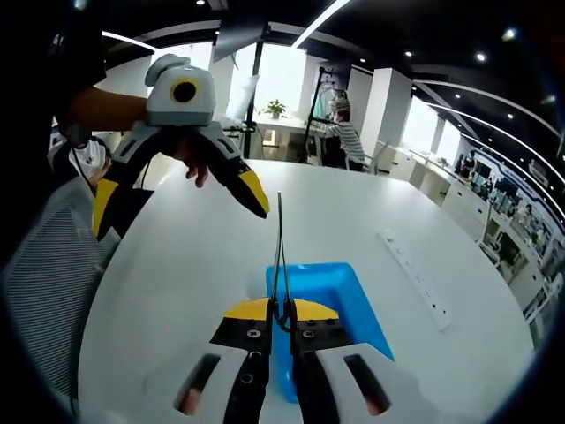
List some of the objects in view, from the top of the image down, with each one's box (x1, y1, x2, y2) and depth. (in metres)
- green potted plant: [267, 99, 286, 119], 2.723 m
- white office chair: [346, 141, 390, 175], 1.855 m
- white cabinet: [389, 150, 417, 181], 2.679 m
- blue plastic tray: [266, 262, 394, 403], 0.264 m

